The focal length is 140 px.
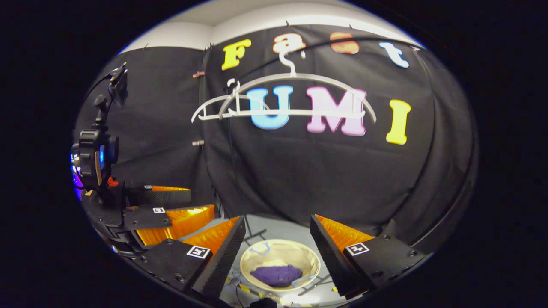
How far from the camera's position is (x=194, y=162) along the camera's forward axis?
102.1cm

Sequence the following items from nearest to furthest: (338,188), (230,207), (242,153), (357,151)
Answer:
(357,151) < (338,188) < (242,153) < (230,207)

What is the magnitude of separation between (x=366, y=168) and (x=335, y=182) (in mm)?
228

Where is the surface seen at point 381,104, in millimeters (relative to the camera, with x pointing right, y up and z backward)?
(596, 340, -536)

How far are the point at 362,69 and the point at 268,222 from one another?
1.449 m

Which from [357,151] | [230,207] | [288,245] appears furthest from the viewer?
[230,207]

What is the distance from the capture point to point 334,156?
0.765 metres

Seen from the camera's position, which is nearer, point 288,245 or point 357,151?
point 288,245

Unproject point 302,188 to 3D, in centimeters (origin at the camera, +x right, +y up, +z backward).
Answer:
(19.1, -24.1, -92.0)

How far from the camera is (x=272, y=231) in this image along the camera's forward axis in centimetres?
95.5

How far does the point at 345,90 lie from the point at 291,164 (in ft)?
2.049

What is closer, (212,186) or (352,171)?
(352,171)

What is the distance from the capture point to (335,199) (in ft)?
2.808

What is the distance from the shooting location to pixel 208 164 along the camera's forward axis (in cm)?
109.3

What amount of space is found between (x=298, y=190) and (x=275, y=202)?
24.4 centimetres

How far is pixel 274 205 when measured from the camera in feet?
3.454

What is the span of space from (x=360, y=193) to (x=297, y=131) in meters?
0.643

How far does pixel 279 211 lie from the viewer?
3.512 feet

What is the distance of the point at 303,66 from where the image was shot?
24.86 inches

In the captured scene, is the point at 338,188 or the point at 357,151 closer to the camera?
the point at 357,151

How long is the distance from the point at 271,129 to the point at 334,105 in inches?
16.74

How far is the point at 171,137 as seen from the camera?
0.841 metres

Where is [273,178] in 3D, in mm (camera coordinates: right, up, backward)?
(-9, -169, -977)
